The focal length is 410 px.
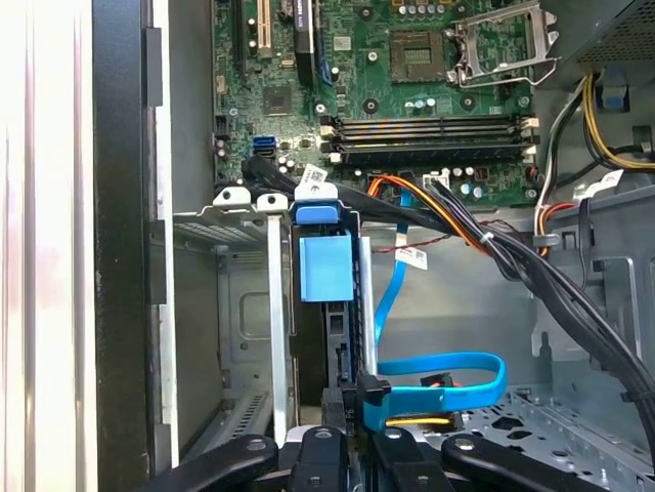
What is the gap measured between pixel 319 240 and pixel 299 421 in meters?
0.075

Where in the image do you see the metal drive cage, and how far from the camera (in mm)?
(237,219), 196 mm

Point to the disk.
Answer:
(325, 269)

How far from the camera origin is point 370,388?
0.137 meters

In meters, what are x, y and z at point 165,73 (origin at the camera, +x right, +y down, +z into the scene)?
(-0.063, -0.070, 0.158)

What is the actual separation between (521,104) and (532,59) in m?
0.032

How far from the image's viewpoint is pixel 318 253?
0.165m

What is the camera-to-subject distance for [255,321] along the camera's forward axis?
319 mm

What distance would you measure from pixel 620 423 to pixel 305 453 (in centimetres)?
22.7

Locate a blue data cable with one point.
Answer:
(440, 399)

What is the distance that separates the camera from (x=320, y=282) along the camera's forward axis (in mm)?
164

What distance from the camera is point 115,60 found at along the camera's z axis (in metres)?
0.152

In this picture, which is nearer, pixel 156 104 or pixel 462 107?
pixel 156 104

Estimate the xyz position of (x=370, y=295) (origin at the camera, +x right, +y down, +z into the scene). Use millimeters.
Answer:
(19, 19, 175)

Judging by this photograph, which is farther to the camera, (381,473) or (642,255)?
(642,255)

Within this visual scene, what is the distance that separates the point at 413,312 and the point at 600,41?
22.1 centimetres

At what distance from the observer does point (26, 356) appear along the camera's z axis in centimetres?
32.0

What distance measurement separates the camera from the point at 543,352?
0.265 metres

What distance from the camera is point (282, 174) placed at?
0.247 meters

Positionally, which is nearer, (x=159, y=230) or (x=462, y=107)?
(x=159, y=230)
